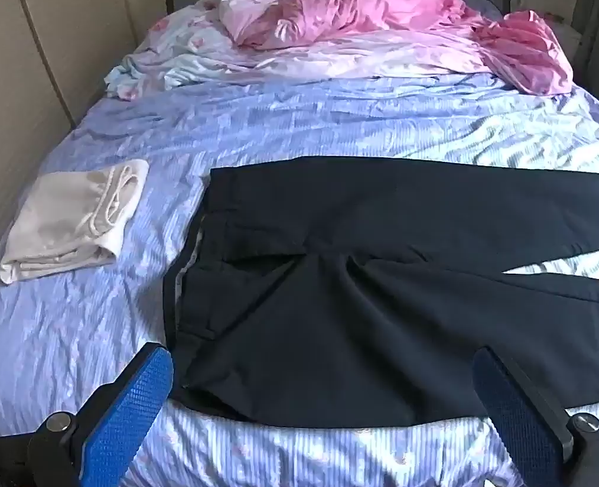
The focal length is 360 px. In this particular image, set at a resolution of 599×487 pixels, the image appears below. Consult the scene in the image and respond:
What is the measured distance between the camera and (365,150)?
0.671 metres

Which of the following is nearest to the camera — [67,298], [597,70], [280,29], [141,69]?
[67,298]

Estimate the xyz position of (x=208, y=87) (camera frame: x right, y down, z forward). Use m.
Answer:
(-0.251, -0.422, 0.900)

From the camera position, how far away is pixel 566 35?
1.486m

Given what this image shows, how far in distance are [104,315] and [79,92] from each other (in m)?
1.659

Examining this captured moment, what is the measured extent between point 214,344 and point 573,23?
2737mm

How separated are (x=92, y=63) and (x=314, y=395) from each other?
2.109 metres

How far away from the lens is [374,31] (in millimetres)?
889

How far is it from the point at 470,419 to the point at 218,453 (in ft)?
1.078

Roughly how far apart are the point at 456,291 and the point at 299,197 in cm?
29.8

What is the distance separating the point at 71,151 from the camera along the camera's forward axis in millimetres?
832

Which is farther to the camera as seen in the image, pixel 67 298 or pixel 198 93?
pixel 198 93

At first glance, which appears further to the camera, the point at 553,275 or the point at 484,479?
the point at 553,275

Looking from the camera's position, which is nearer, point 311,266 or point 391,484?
point 391,484

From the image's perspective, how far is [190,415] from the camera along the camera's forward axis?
432mm

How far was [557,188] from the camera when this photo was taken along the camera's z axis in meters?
0.578

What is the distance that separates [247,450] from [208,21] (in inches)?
49.01

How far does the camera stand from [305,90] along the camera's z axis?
796mm

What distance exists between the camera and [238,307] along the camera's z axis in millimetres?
478

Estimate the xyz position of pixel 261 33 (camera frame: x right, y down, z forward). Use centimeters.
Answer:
(-11.6, -60.2, 91.7)

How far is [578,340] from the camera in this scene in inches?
15.93

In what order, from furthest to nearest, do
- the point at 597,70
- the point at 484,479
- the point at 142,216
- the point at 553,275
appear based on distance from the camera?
the point at 597,70
the point at 142,216
the point at 553,275
the point at 484,479

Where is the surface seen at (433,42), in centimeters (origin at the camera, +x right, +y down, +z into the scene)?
(35.4, -54.7, 82.4)
